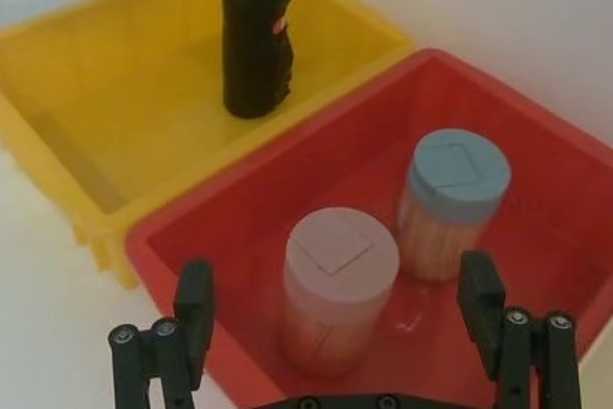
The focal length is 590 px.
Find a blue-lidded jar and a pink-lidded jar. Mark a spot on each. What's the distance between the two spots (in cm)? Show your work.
Blue-lidded jar: pixel (455, 178), depth ≈ 29.2 cm
Pink-lidded jar: pixel (333, 332), depth ≈ 25.8 cm
Offset in the image plane ≈ 9.0 cm
Depth offset = 29.2 − 25.8 = 3.4 cm
Total distance = √(offset in the image plane² + depth offset²) = √(9.0² + 3.4²) = 9.6 cm
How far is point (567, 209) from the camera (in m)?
0.368
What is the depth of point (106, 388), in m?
0.297
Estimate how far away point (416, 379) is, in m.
0.305
